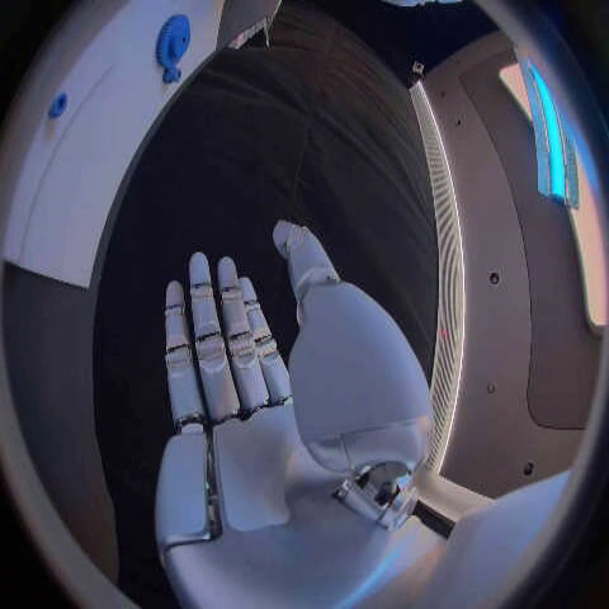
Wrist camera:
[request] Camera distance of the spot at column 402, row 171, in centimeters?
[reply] about 91.3 centimeters
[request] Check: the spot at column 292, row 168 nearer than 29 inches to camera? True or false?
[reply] true
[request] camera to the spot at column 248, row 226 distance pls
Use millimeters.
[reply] about 528 millimeters
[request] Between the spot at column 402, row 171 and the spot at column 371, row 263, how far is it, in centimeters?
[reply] about 70.4 centimeters
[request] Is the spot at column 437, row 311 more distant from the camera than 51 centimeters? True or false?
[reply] true
